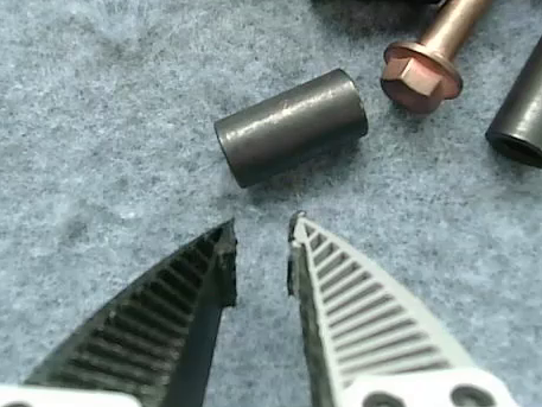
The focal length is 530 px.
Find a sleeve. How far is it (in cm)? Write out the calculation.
Location: (291, 126)
Edge pixels: (226, 157), (360, 97)
Apparent size = √((360 - 226)² + (157 - 97)²) = 147 px
Real size ≈ 3.4 cm
Distance = focal length × real size / apparent size = 530 × 3.4 / 147 = 12.3 cm
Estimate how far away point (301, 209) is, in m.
0.138
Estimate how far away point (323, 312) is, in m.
0.097
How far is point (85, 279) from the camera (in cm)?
13.9
